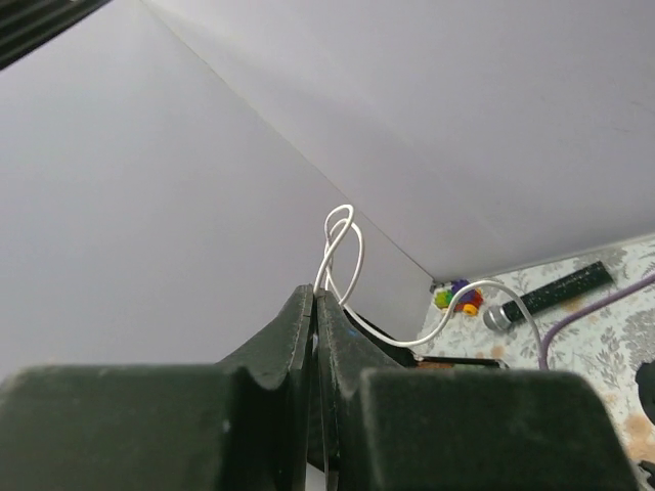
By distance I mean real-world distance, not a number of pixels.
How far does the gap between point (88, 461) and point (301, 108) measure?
89.3cm

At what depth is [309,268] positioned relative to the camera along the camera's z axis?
0.89 meters

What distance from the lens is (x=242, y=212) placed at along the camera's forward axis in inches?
32.91

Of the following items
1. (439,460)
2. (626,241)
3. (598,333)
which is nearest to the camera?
(439,460)

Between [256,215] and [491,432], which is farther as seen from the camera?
[256,215]

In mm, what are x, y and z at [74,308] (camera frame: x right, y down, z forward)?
(-388, 94, 629)

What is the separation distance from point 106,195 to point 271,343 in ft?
2.33

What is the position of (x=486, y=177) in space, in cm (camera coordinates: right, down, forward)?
(33.0, -14.2, 78.9)

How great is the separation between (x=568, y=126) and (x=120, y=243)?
2.552 ft

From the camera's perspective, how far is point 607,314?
65.0 cm

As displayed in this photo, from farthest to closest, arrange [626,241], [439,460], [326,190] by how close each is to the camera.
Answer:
[326,190] > [626,241] > [439,460]

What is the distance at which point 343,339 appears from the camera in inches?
3.70

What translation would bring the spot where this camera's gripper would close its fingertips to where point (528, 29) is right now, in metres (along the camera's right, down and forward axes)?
(0.305, -0.337, 0.426)

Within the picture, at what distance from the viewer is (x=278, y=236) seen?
2.854 ft

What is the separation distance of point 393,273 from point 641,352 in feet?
1.76

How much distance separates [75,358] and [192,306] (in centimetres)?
20.0

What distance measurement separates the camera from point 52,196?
0.65 m

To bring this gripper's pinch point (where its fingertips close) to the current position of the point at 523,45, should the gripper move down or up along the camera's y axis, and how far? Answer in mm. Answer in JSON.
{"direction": "up", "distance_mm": 322}

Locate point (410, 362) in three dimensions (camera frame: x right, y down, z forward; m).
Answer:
(0.199, 0.246, 0.870)

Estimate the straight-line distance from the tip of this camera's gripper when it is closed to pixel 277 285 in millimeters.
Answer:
697

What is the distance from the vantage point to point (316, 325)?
0.11m

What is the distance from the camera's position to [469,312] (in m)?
0.89

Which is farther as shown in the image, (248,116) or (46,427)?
(248,116)

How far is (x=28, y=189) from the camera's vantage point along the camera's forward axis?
0.63 metres

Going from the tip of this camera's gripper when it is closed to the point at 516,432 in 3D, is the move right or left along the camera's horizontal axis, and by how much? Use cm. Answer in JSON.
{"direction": "right", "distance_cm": 1.7}

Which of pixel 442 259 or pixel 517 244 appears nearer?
pixel 517 244

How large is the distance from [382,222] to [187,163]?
0.48 meters
